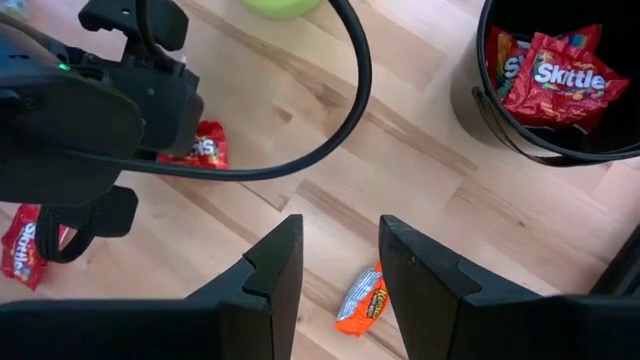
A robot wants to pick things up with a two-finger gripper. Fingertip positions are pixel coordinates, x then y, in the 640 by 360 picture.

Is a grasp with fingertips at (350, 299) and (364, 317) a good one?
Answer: No

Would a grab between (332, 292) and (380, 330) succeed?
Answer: Yes

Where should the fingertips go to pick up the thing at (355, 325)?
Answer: [[338, 285], [389, 318]]

